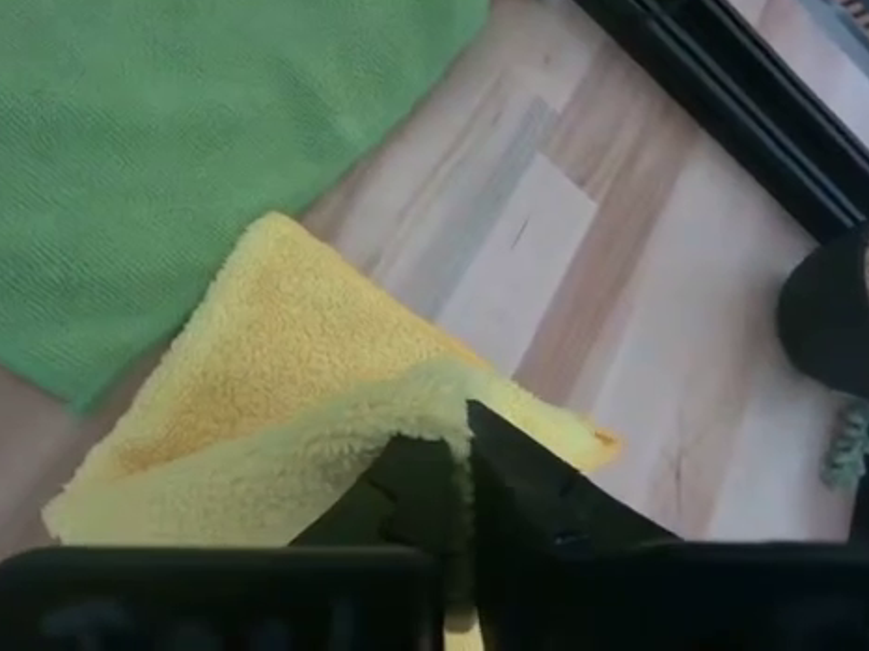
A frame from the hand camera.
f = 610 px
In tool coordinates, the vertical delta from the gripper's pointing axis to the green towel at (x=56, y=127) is 4.4 centimetres up.
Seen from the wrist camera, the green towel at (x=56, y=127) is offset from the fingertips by 12.8 centimetres to the left.
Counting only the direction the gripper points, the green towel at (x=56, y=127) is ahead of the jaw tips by 12.6 centimetres.
